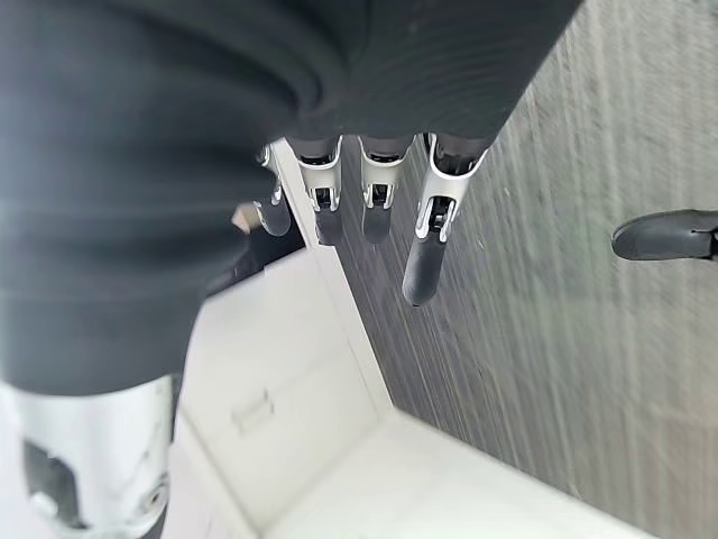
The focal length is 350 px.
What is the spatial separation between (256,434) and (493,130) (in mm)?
1295

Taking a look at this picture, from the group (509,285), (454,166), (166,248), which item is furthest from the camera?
(509,285)

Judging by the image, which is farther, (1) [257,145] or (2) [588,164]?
(2) [588,164]

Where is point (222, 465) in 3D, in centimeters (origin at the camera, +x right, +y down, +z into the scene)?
(-38.6, 57.9, 115.8)

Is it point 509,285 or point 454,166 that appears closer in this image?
point 454,166

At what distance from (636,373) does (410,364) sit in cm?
77.0

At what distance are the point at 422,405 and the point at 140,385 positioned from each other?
1.538 m

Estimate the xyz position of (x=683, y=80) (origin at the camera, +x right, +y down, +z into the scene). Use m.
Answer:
(0.463, -0.281, 0.461)

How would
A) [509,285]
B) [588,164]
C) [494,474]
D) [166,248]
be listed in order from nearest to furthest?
[166,248] → [588,164] → [509,285] → [494,474]

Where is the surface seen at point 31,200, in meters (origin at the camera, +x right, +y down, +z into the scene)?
(-0.040, -0.011, 0.045)

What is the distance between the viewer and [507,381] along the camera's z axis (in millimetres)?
1002

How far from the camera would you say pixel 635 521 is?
0.865m

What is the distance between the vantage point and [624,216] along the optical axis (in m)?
0.594

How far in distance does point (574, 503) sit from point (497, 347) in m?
0.445

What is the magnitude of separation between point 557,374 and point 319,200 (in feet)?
3.008

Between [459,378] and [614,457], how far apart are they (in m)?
0.439

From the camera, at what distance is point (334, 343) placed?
53.70 inches

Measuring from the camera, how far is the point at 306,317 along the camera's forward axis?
1281 mm

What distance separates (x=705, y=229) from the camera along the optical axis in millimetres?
502

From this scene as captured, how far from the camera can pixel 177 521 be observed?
1.087m

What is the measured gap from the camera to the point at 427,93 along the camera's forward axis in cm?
6.8

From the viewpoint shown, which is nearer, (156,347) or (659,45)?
(156,347)

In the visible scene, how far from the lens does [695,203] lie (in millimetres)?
513
